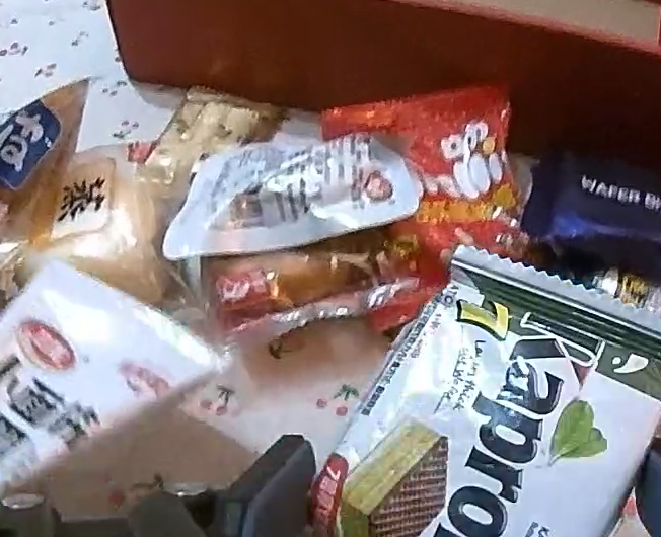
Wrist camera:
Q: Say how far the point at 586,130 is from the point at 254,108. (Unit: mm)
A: 154
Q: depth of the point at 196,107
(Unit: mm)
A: 348
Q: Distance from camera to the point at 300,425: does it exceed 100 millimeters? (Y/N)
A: Y
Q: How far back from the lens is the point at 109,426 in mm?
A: 192
